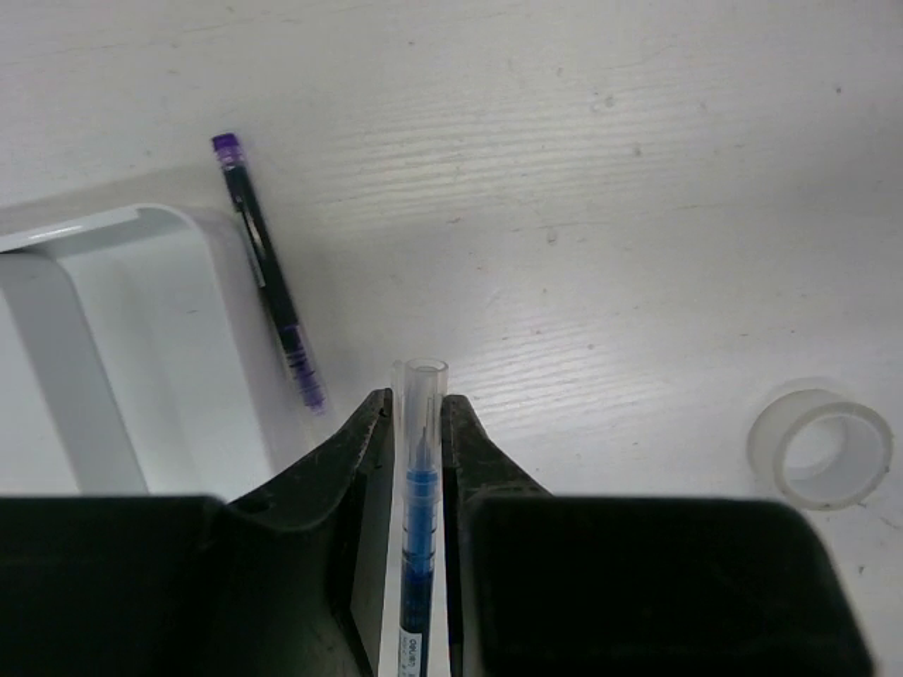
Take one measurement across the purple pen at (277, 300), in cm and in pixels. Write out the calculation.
Real size ≈ 11.4 cm
Opposite edges: (221, 134), (314, 409)
Size in the image = √((314 − 221)² + (409 − 134)²) = 290 px
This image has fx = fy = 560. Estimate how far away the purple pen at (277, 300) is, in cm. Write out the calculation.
Depth = focal length × real size / size in the image = 560 × 11.4 / 290 = 22.0 cm
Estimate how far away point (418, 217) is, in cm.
22.2
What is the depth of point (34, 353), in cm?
19.3
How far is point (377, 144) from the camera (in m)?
0.216
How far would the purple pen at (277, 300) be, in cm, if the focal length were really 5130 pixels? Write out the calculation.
Depth = focal length × real size / size in the image = 5130 × 11.4 / 290 = 201.7 cm
